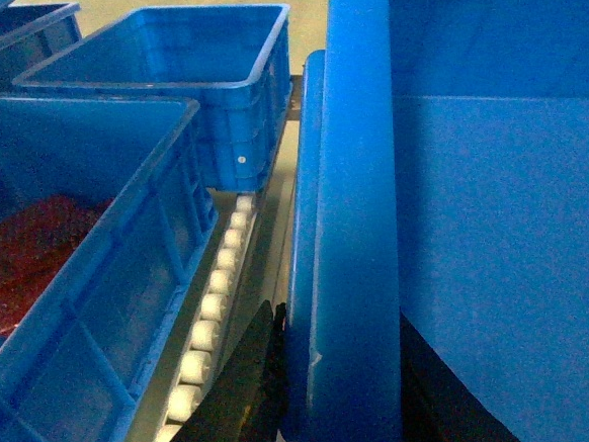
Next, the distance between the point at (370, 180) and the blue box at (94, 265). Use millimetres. 260
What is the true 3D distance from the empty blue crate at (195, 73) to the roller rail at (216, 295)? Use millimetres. 607
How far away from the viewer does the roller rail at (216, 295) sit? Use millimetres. 462
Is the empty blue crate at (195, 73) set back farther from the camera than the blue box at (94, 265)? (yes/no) Yes.
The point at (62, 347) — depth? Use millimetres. 257
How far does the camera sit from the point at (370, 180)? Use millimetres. 81
